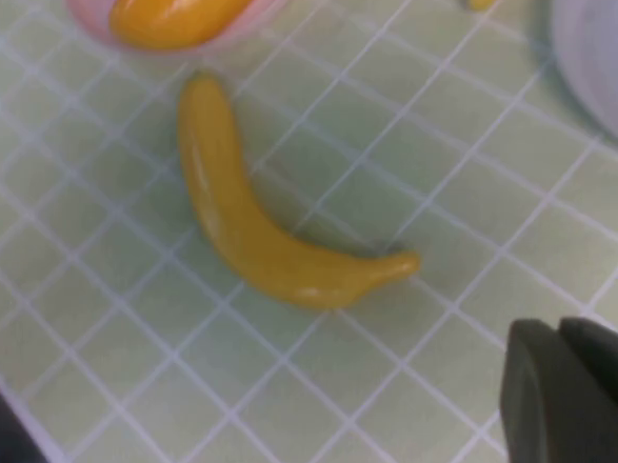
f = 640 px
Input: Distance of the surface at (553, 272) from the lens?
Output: ~34.4 cm
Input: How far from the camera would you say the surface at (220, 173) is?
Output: ~36.6 cm
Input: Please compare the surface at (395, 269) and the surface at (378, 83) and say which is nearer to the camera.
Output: The surface at (395, 269)
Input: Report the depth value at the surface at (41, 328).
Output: ~39.8 cm
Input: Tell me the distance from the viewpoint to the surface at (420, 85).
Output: ~40.8 cm
